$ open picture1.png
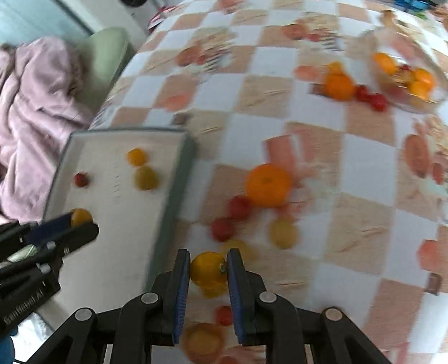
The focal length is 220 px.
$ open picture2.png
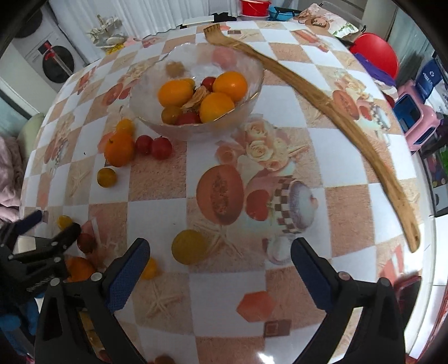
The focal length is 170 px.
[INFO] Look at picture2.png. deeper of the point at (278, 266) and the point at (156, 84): the point at (156, 84)
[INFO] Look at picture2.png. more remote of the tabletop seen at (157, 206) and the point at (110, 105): the point at (110, 105)
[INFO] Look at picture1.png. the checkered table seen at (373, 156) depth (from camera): 19 cm
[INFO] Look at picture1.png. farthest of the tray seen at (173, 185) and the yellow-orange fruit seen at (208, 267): the tray
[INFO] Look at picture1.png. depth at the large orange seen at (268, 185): 18 cm
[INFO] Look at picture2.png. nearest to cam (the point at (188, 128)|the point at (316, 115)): the point at (188, 128)
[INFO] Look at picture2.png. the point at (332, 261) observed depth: 12 cm
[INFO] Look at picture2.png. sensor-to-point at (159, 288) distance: 13 cm
